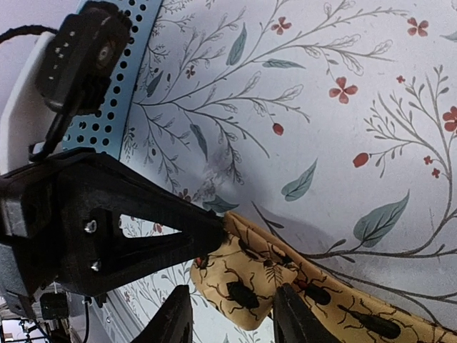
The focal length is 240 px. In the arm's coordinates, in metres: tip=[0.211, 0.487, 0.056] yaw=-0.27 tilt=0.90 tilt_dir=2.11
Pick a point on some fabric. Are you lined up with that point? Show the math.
Fabric: at (238, 278)
Going straight down, the gripper lands at: (254, 285)
Offset right in the picture ~ -0.010 m
Offset up in the picture ~ 0.001 m
Picture right, in the arm's axes = (cos(yaw), sin(yaw)) = (cos(-0.27), sin(-0.27)) = (0.964, -0.267)
Picture up, in the arm's axes = (-sin(yaw), cos(yaw)) = (0.267, 0.964)
Move = offset right * picture right + offset up * picture up = -0.010 * (0.964, -0.267) + 0.001 * (0.267, 0.964) = (-0.009, 0.004) m
New position = tip + move = (0.211, 0.487) + (-0.009, 0.004) = (0.202, 0.491) m
Length of the move = sqrt((-0.009)**2 + 0.004**2) = 0.010 m
Lined up (within 0.02 m)? 0.010 < 0.02, so yes
